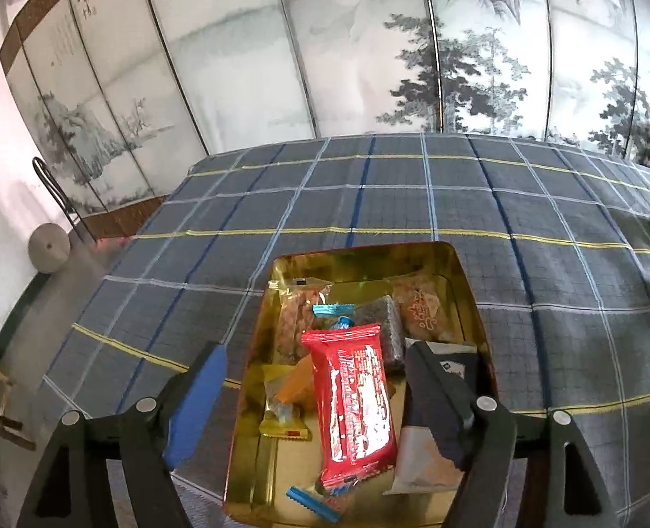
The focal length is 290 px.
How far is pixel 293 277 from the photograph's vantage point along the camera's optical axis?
29.9 centimetres

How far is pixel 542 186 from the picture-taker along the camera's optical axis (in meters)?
0.374

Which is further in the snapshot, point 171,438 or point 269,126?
point 269,126

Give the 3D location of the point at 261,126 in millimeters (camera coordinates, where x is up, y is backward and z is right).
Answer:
(575, -1090, -261)

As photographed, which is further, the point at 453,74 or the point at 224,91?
the point at 224,91

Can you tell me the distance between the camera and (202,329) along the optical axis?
0.301m

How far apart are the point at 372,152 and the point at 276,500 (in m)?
0.561

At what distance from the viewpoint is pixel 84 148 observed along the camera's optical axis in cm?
117.5

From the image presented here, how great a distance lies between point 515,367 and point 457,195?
10.51 inches

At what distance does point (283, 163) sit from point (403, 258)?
1.282 feet

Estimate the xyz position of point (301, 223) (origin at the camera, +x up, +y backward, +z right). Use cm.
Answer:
(5.8, -40.5, -3.3)

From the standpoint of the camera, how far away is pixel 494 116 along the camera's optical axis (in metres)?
0.864

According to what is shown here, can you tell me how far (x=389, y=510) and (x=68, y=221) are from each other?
3.122 meters

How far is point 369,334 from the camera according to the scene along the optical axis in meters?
0.202

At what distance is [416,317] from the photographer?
240 mm

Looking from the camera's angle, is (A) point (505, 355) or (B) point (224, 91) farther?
(B) point (224, 91)

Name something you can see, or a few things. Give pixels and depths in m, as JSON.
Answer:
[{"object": "painted folding screen", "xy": [318, 44], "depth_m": 0.817}, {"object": "red snack pack", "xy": [355, 401], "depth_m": 0.173}, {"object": "gold tin", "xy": [451, 277], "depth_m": 0.263}]

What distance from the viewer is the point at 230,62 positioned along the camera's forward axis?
877 millimetres
